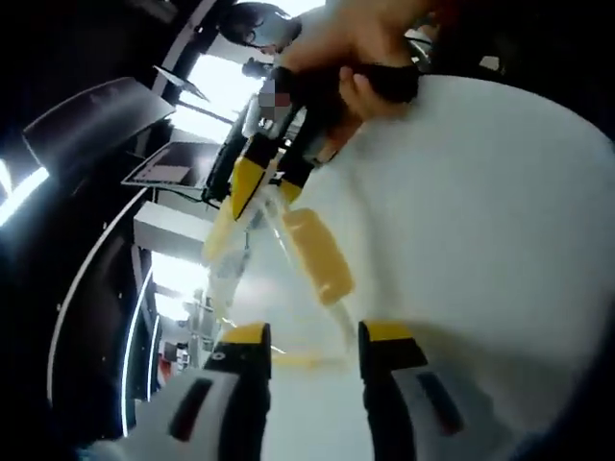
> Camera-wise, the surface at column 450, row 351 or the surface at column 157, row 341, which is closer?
surface at column 450, row 351
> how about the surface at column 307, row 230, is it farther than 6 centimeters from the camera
yep
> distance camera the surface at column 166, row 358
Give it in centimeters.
329.9
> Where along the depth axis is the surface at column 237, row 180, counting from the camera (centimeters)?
14.4
